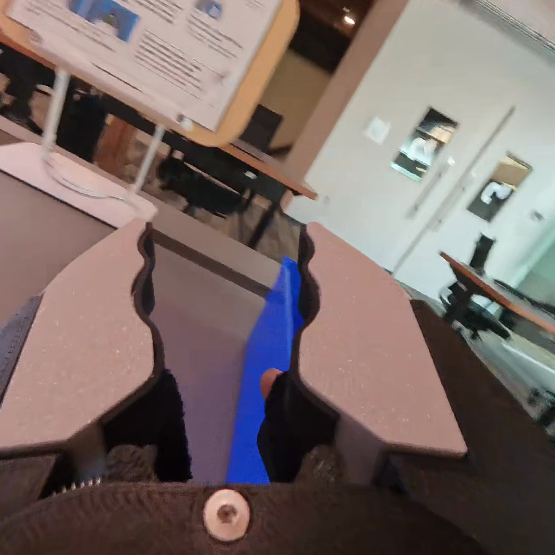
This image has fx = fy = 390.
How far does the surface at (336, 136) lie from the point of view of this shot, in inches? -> 180.4
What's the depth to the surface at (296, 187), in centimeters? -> 175.0
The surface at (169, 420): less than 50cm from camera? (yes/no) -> Yes.
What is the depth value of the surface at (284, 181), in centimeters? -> 172.1
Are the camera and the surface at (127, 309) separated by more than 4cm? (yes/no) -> Yes.
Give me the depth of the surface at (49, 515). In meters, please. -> 0.049
